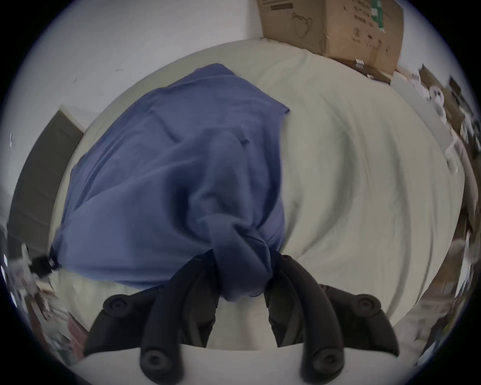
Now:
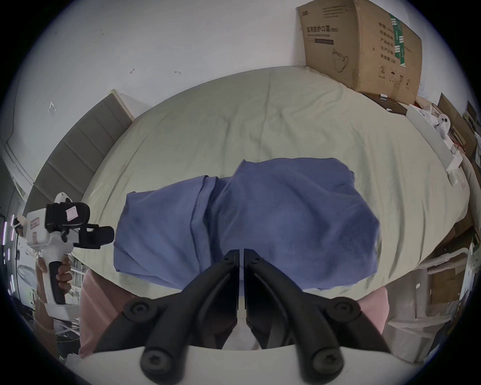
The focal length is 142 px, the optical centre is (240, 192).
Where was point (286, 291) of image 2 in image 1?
on the gripper
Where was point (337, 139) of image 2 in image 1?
[304, 122]
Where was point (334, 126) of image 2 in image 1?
[298, 99]
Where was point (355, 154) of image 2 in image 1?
[338, 147]
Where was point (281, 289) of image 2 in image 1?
on the gripper
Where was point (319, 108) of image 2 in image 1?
[273, 78]
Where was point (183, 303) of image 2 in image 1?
on the gripper
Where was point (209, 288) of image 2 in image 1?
on the gripper
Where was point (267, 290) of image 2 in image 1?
on the gripper
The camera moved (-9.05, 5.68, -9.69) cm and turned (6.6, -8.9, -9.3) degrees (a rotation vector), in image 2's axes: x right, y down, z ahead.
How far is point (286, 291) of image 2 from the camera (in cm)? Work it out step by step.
Match in image 1: it moves with the camera, so can't triangulate
Depth ≈ 5.6 cm
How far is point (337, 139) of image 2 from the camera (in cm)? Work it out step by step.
Match in image 1: (304, 122)
Lens distortion: too large to triangulate
Depth ≈ 23.6 cm
